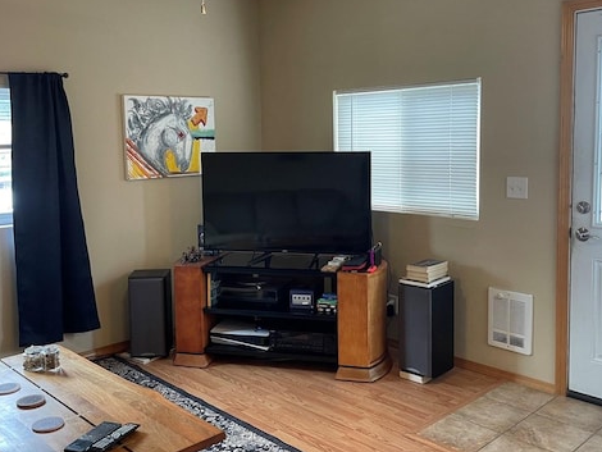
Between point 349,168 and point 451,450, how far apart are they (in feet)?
5.79

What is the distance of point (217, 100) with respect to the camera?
472cm

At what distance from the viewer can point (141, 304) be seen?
4.13m

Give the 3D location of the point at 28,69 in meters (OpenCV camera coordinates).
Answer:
(-1.67, -0.96, 3.76)

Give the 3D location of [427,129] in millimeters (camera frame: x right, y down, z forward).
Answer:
(826, -630, 3969)

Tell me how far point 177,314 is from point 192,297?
0.16m

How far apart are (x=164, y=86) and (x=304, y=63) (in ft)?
3.48

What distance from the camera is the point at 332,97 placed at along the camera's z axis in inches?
176

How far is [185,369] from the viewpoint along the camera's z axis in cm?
403

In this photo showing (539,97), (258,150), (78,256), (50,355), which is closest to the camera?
(50,355)

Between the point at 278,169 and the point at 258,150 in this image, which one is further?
the point at 258,150

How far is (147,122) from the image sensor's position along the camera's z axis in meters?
4.31

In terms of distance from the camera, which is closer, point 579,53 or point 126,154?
point 579,53

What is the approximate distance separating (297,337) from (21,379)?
1736mm

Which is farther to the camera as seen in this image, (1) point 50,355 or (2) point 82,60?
(2) point 82,60

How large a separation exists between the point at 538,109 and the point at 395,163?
3.56ft

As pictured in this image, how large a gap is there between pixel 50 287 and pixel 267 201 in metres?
1.45

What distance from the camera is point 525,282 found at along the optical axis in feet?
11.7

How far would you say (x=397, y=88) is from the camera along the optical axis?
4.06 meters

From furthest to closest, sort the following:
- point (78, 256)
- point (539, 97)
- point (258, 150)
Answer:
1. point (258, 150)
2. point (78, 256)
3. point (539, 97)

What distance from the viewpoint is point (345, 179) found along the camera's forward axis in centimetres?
388

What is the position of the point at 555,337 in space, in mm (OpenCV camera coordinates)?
(1440, 630, 3452)

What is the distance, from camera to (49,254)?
3826 millimetres
